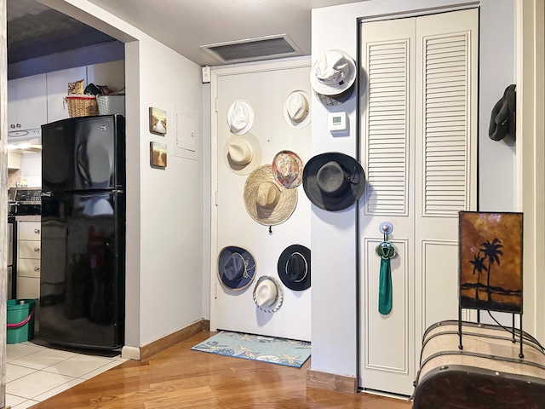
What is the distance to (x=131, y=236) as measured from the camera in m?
2.95

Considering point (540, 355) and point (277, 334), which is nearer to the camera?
point (540, 355)

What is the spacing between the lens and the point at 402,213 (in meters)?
2.39

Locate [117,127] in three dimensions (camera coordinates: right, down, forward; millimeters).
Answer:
(-1100, -545, 2955)

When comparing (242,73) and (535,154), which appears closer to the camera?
(535,154)

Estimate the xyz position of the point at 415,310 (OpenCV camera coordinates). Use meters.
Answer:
(0.81, 0.60, 2.37)

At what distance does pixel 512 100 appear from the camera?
1.97m

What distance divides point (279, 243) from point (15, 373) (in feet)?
6.58

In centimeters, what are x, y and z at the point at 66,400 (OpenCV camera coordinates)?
(-114, 108, 231)

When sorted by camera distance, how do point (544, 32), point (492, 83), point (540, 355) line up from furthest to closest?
point (492, 83) → point (544, 32) → point (540, 355)

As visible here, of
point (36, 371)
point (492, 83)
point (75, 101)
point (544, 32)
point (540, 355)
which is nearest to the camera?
point (540, 355)

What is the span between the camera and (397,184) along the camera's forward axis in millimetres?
2408

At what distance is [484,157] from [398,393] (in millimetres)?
1398

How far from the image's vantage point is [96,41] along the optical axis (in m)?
3.48

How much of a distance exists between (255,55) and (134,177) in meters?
1.36

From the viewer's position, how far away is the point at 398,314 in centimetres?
240

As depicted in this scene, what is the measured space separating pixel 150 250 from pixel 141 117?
948mm

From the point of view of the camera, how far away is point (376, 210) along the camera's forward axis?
8.00 feet

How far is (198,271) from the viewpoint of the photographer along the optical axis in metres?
3.62

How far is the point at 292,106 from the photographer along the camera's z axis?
3266 millimetres

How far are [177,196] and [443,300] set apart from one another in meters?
2.08

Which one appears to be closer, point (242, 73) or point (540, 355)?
point (540, 355)

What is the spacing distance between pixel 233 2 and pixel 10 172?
304 cm
